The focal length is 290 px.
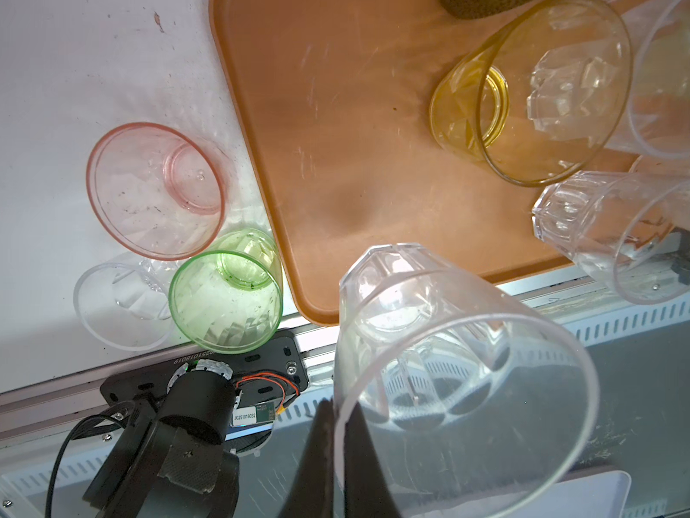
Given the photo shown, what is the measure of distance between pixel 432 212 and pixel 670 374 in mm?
390

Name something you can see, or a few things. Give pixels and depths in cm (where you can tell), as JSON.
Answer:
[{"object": "pink tumbler", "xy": [157, 190], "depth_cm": 23.0}, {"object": "clear faceted tumbler", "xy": [457, 358]}, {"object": "small clear tumbler", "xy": [121, 300]}, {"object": "bright green tumbler", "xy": [228, 296]}]

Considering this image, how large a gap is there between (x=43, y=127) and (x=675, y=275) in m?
0.56

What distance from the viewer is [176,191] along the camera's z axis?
232 millimetres

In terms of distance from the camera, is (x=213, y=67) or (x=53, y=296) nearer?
(x=213, y=67)

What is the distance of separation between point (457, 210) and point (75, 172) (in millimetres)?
316

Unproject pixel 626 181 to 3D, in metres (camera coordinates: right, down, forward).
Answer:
(0.198, -0.051, 0.209)

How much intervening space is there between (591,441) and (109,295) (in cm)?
60.1

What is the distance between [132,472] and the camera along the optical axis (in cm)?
17.0

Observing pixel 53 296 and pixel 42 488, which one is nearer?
pixel 53 296

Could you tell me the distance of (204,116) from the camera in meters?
0.22

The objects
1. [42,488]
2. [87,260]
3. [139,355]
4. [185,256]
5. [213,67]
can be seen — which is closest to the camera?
[185,256]

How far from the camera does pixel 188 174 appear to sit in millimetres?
229

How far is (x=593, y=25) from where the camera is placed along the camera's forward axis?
0.15 meters

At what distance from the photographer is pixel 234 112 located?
8.56 inches

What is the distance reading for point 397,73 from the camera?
0.22 meters

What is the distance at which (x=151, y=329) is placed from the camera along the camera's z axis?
274 mm

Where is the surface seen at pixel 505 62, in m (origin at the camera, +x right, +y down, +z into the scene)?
(0.123, -0.142, 0.225)
